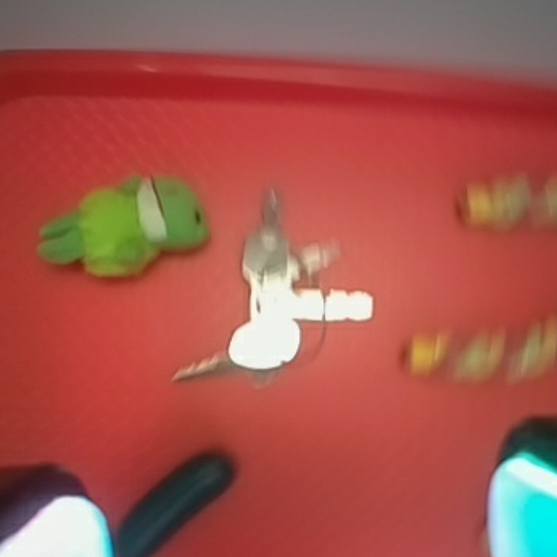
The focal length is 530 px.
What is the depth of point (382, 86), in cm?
27.5
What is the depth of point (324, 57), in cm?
27.4
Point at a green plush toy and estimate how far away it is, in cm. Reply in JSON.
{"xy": [119, 227], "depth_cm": 23.9}
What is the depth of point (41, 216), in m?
0.269
